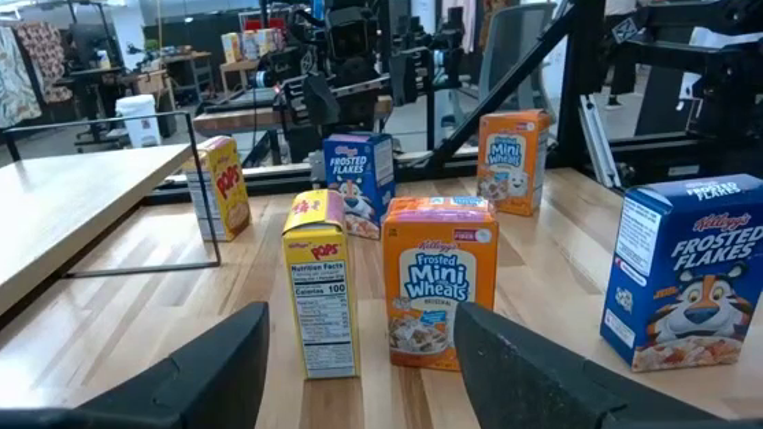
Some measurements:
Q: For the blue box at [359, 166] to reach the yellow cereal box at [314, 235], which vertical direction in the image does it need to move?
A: down
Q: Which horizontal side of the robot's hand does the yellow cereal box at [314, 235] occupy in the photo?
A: left
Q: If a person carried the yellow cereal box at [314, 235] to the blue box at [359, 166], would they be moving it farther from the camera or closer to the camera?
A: farther
